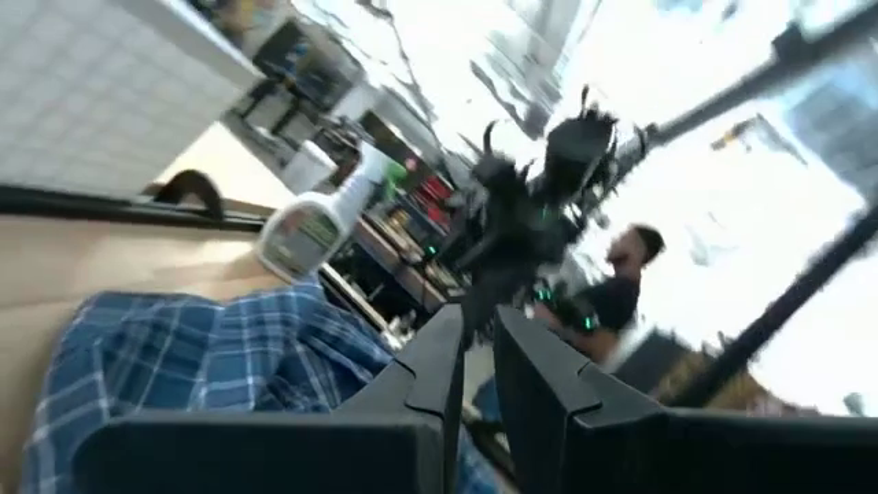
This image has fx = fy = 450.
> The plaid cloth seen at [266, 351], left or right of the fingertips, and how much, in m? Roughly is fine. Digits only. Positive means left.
0.13
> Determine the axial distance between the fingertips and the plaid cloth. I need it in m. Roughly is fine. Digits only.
0.16
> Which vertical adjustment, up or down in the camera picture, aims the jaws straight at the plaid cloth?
down
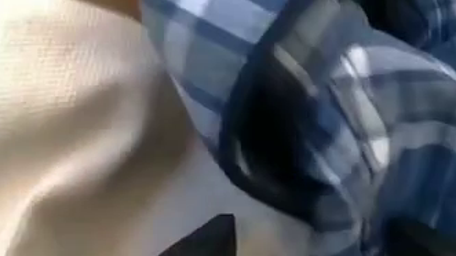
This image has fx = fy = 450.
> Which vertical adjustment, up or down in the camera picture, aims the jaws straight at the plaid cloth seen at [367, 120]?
up
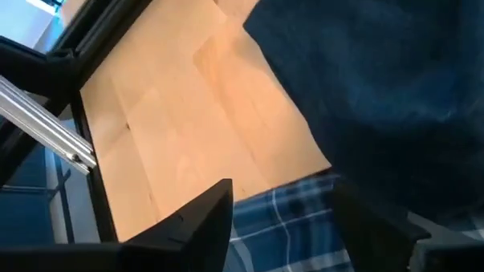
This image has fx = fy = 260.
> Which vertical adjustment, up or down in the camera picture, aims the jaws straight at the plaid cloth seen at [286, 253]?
down
